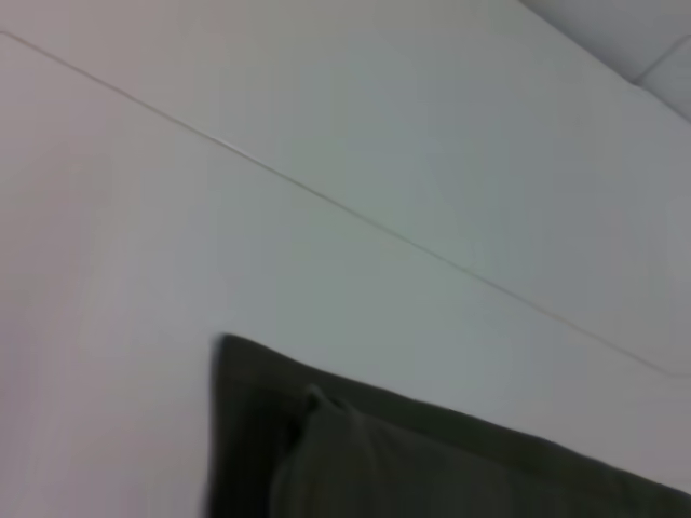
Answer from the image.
Check whether the spot at 383,128 lies at a greater depth than the spot at 256,162. Write 1 for yes and 0 for no.
Answer: 1
Does the spot at 375,26 lie beyond 100cm of the camera? Write 1 for yes and 0 for no.
Answer: 0
Camera-to-spot at 554,212 range, in centimeters?
Answer: About 54.3cm from the camera.
What distance is the spot at 39,267 from the camera at, in centimeters?
Answer: Estimated at 25.1cm.
How far does the spot at 435,177 lie from the point of view of this shot, in centimeters?
Answer: Roughly 46.7cm.
Estimate how far from the lens the spot at 415,272 is. (Unit: centimeters)
Answer: Approximately 38.6cm.
how far apart the spot at 415,272 and the spot at 383,128
(Unit: centimeters)
Answer: 12.8cm or so.
How much is the distance from the spot at 375,26 to the spot at 256,162, in centimeters?
Answer: About 25.7cm, straight-line.
